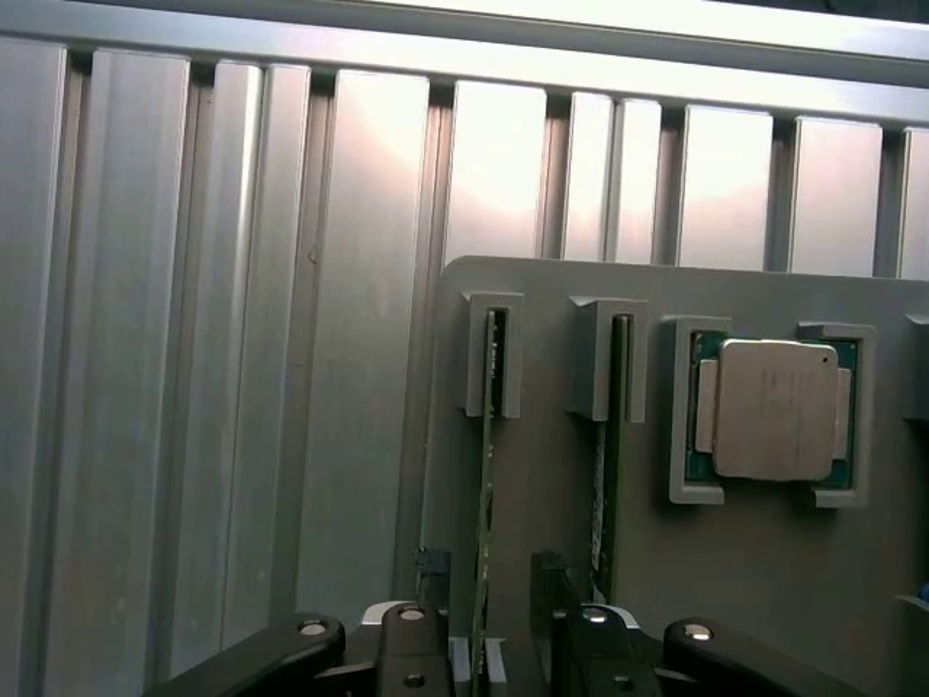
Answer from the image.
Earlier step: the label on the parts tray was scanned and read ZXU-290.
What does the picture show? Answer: A black gripper reaches toward thin green circuit boards standing in a grey holder, with a computer processor beside them, on a ridged metal surface.
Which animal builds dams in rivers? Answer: Beavers build dams in rivers.
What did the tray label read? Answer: The tray label read ZXU-290.
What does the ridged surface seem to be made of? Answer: Silvery metal, likely aluminium.
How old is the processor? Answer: I can't tell its age from the photo.
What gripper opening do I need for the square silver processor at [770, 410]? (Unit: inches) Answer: Approx. 1.6in
